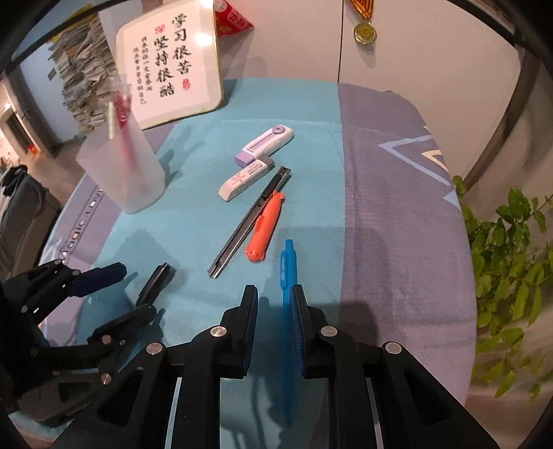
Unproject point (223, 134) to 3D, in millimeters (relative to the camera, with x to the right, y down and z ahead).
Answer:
(-69, -136, 257)

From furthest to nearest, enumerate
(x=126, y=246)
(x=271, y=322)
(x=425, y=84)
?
(x=425, y=84), (x=126, y=246), (x=271, y=322)

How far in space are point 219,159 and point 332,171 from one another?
13.0cm

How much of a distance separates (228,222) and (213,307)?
0.255 feet

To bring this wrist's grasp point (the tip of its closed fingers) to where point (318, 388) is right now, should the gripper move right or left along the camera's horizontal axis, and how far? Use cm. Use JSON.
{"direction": "right", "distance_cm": 3.0}

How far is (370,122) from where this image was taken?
0.840 feet

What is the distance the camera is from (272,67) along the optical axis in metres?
0.472

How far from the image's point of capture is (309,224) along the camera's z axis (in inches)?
7.26

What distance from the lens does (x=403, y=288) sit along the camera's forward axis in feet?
0.490

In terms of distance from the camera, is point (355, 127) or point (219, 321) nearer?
point (219, 321)

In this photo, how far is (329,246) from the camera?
17.3 centimetres

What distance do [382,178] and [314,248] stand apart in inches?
4.55

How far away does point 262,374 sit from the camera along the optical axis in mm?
128

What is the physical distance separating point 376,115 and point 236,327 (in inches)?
13.50

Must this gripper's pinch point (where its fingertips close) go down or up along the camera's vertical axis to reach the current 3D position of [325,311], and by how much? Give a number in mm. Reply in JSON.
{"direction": "down", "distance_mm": 19}

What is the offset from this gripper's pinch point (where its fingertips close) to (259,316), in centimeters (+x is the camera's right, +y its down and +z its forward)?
(-1.2, 2.3, 2.1)

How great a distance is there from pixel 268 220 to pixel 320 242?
0.156ft

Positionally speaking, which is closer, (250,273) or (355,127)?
(250,273)

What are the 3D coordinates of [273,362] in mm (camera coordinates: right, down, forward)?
(-1, 90, 133)

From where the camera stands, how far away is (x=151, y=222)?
19.9 cm

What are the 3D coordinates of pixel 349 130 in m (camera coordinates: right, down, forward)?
(0.100, -0.142, 0.247)

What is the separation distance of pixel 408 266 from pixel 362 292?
0.168ft

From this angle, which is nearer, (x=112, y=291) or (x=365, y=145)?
(x=112, y=291)

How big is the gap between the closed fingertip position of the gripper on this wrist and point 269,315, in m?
0.031

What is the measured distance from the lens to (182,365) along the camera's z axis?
6.3cm

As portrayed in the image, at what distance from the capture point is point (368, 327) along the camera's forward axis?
13.8cm

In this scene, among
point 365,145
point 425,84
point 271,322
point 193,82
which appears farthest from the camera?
point 425,84
